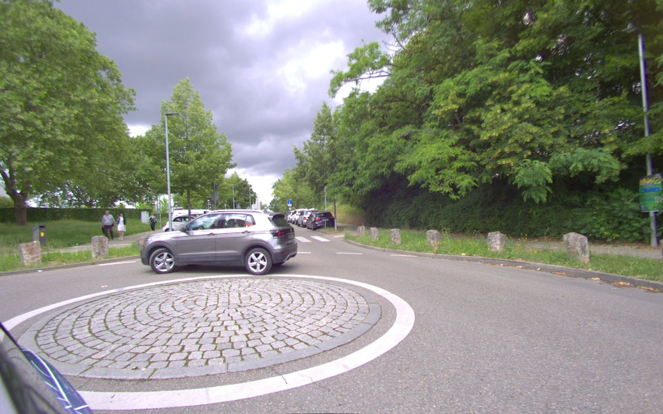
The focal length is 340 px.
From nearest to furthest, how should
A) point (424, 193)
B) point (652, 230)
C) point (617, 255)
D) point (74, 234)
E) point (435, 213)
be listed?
point (617, 255) → point (652, 230) → point (435, 213) → point (424, 193) → point (74, 234)

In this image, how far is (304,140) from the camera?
23.7 meters

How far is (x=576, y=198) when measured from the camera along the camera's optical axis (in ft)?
37.7

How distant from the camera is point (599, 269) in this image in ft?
23.5

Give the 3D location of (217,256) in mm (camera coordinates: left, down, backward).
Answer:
(2671, 1212, -8460)

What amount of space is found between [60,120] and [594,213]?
69.7 ft

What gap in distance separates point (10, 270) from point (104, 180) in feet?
101

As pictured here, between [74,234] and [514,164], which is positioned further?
[74,234]

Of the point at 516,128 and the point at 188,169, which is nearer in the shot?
the point at 516,128

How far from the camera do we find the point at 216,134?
21.6 metres

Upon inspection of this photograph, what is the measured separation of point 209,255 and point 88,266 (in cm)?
409

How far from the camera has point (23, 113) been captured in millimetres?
14688

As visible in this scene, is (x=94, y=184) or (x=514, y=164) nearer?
(x=514, y=164)

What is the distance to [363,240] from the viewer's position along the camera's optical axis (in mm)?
15204

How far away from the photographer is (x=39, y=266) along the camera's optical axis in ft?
31.3

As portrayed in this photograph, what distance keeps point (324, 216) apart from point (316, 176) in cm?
417

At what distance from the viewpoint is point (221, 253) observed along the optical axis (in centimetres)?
846

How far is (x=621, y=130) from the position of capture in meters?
10.1

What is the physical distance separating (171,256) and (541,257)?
933 cm

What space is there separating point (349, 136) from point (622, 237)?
15758 mm

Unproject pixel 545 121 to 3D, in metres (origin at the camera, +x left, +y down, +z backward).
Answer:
(-6.76, -2.52, -10.64)

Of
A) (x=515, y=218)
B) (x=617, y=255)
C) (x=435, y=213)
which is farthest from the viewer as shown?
(x=435, y=213)

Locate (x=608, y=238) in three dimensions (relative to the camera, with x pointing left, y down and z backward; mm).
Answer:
(-8611, 977, -10503)
